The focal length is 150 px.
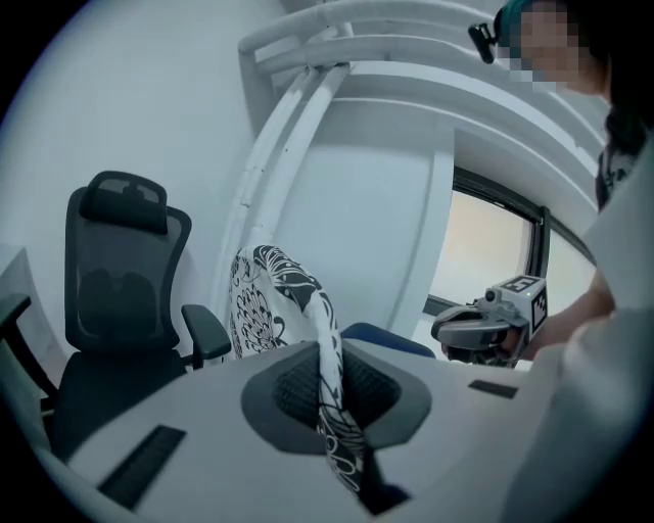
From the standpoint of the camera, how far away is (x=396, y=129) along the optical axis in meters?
0.595

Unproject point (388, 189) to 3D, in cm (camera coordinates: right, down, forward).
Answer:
(26.7, -31.3, 60.6)

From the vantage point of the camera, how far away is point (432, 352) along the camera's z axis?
14.77 inches

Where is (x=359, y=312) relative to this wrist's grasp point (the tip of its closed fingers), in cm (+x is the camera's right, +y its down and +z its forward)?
(12.7, 16.0, 51.5)

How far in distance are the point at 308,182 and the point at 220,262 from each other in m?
0.551

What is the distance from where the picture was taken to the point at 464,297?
2.487 feet

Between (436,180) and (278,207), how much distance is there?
0.661 m

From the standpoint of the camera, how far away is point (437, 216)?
0.528 metres

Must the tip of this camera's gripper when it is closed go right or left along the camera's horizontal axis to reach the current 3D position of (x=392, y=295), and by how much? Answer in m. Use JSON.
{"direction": "right", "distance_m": 0.258}

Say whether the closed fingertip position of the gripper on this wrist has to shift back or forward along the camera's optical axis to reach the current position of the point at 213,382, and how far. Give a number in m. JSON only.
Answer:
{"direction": "back", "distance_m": 0.064}

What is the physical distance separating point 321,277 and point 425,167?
0.689 metres

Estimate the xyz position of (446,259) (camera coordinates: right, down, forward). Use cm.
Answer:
(72.8, -1.0, 80.9)

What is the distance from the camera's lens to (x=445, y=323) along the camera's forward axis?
0.543ft

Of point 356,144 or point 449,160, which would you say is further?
point 356,144

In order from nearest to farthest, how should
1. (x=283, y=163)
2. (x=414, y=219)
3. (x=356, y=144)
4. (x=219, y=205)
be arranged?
1. (x=283, y=163)
2. (x=414, y=219)
3. (x=356, y=144)
4. (x=219, y=205)

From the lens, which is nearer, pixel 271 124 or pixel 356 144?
pixel 271 124

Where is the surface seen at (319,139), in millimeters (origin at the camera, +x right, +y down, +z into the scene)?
(-42, -670, 714)

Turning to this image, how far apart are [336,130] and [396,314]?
0.961 m

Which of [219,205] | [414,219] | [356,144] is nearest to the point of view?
[414,219]

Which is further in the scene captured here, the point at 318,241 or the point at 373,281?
the point at 318,241

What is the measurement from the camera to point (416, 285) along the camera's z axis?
0.549 meters

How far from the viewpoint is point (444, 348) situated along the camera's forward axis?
188 millimetres

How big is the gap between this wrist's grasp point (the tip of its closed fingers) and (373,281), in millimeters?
536

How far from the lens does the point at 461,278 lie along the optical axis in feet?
2.532

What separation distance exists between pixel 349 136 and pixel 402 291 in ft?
2.616

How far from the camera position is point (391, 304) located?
23.11 inches

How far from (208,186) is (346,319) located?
0.991 metres
